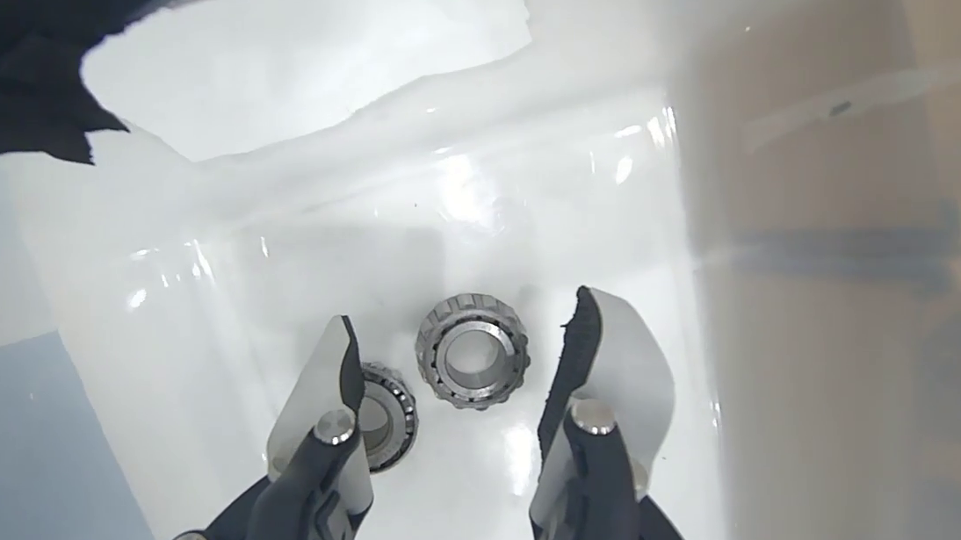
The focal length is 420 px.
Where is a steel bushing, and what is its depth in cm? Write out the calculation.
Position in the image: (471, 345)
Opposite edges: (451, 298), (493, 403)
Size in the image = √((493 - 451)² + (403 - 298)²) = 113 px
Real size ≈ 3.7 cm
Depth = focal length · real size / size in the image = 420 · 3.7 / 113 = 13.8 cm
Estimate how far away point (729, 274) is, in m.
0.14
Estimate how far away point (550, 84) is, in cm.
13.4
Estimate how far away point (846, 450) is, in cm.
10.6
